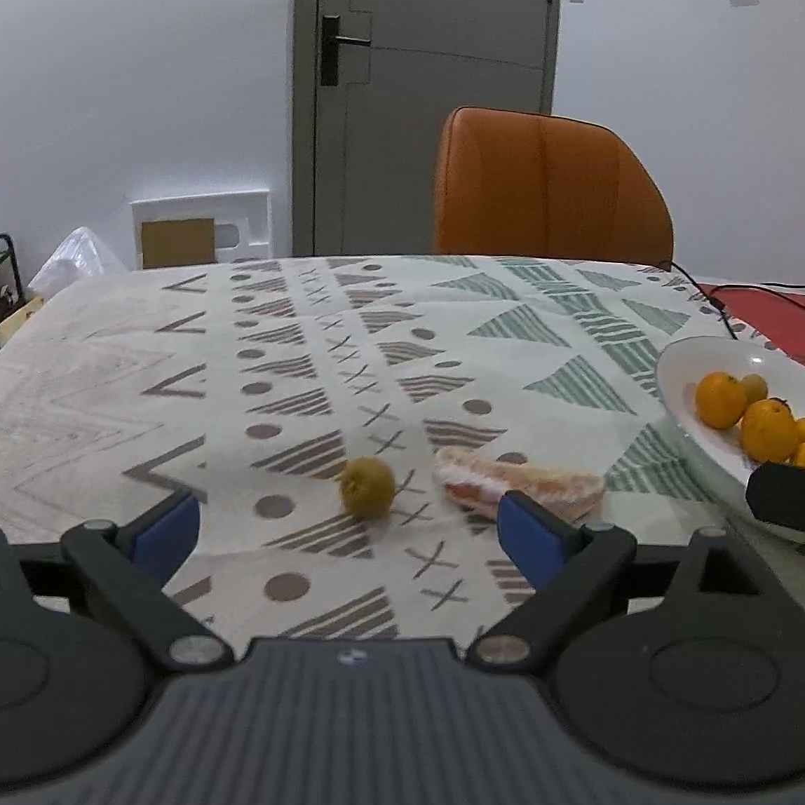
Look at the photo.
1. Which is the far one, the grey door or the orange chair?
The grey door is the more distant one.
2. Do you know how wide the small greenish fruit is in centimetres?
2.5cm wide.
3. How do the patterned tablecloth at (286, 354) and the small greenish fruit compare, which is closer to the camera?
The small greenish fruit is nearer.
